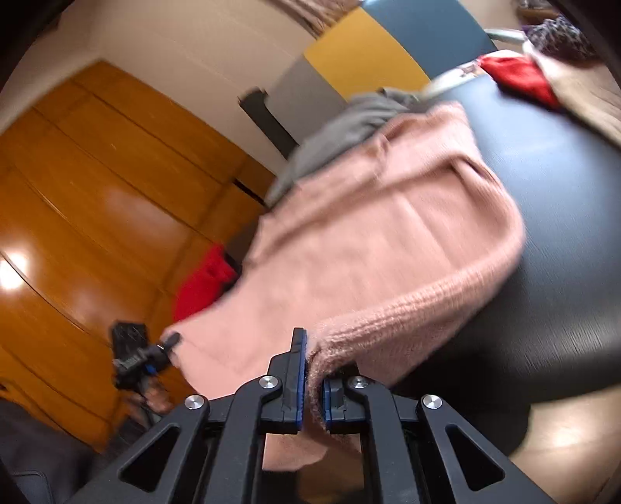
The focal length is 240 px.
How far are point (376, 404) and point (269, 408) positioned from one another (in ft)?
0.11

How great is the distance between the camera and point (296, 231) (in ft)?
1.10

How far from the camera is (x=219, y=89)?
1.11 m

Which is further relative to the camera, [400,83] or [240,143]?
[240,143]

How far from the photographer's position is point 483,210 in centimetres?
13.0

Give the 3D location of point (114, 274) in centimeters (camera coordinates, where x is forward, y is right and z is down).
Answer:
(86.1, -91.7, 0.7)

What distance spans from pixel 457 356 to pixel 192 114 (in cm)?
187.7

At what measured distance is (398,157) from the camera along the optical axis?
0.24 m

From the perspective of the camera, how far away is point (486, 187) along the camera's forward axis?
128 mm

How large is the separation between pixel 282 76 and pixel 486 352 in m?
1.24

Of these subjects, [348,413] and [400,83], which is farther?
[400,83]

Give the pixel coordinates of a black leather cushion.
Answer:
[551,248]

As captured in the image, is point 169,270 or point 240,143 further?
point 240,143

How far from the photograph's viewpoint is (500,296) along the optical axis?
0.11 meters

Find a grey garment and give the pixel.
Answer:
(342, 132)

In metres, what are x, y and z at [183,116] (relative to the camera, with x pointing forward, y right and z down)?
(1.223, -0.866, -1.066)

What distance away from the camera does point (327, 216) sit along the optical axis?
30.9 centimetres

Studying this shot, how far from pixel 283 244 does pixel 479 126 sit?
0.32 m

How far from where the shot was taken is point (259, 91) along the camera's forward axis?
1025 mm
